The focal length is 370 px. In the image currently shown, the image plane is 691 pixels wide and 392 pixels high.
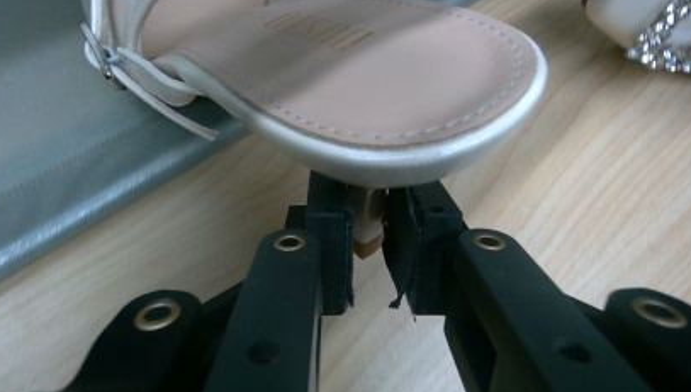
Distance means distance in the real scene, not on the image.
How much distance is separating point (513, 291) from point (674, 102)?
209mm

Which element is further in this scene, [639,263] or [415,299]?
[639,263]

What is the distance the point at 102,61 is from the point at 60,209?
0.056m

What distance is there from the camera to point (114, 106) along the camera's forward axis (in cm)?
15.3

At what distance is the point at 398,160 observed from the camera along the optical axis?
72 millimetres

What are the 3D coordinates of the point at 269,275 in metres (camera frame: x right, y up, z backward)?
(-0.014, -0.015, -0.068)

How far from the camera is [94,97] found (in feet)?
0.503

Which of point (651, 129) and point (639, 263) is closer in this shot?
point (639, 263)

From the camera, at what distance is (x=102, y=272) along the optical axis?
5.14 inches

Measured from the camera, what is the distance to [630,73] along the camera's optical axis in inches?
7.89

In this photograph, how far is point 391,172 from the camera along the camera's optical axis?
74 millimetres

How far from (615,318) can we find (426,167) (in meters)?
0.040

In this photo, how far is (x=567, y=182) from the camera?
170 millimetres

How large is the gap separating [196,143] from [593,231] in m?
0.175

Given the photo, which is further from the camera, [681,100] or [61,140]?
[681,100]

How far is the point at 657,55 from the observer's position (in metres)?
0.171

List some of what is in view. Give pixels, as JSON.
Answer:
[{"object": "pale cream strappy heeled sandal", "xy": [389, 77]}]

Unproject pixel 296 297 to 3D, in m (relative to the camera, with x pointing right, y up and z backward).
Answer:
(-0.008, -0.017, -0.063)
